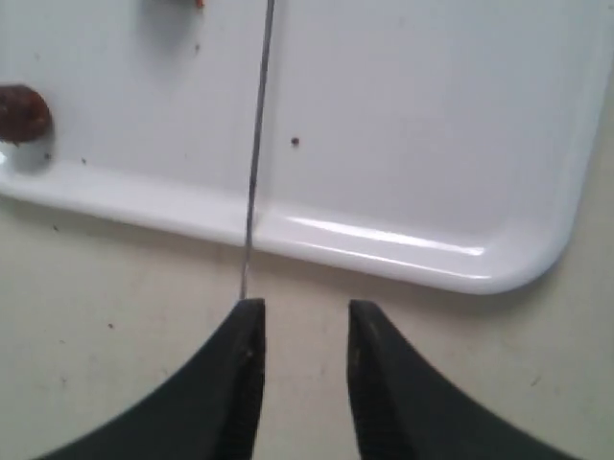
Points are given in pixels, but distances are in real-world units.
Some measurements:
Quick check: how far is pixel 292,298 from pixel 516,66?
approximately 4.9 in
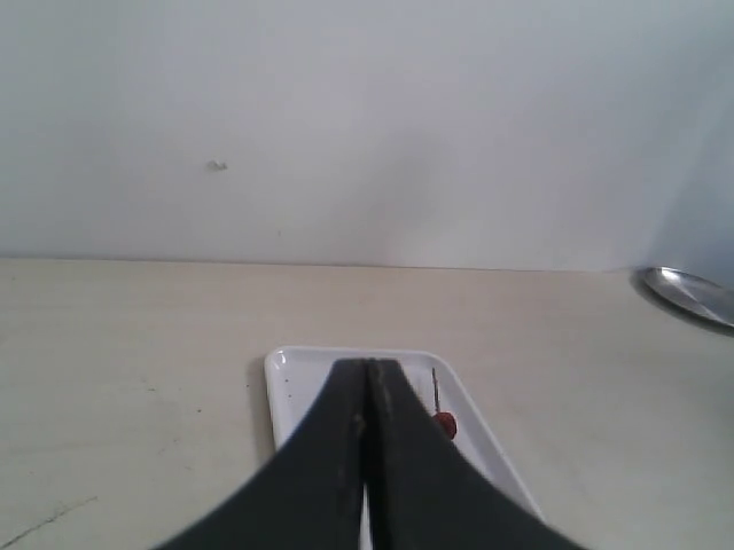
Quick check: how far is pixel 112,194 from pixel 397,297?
approximately 14.0 in
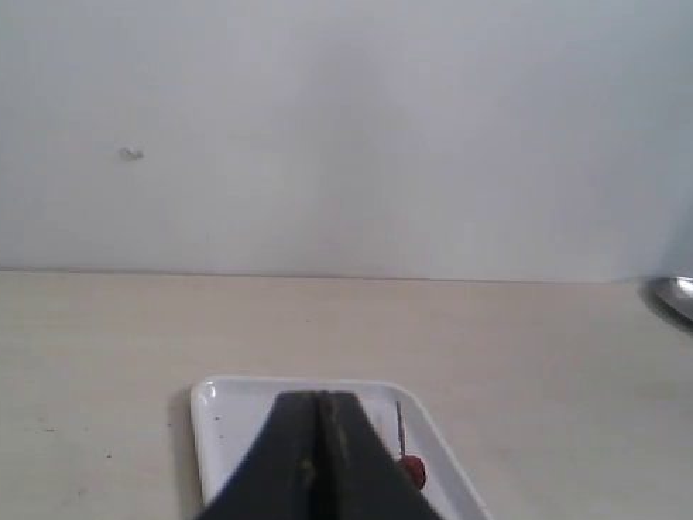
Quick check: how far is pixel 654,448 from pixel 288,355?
approximately 13.2 in
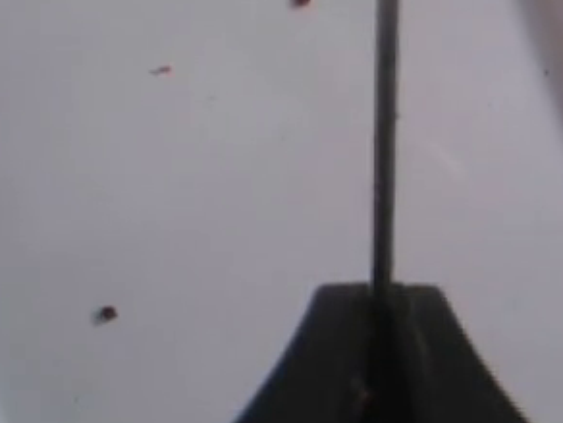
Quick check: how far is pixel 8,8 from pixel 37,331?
approximately 2.7 in
